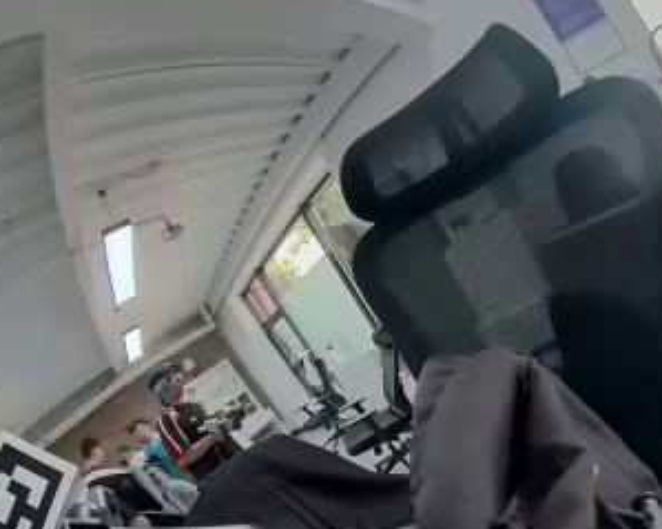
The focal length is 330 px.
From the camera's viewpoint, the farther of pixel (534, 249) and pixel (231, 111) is pixel (231, 111).
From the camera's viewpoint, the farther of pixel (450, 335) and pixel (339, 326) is pixel (339, 326).
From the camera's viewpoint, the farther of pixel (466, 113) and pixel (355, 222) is pixel (355, 222).
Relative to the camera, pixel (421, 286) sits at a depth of 54.4cm.
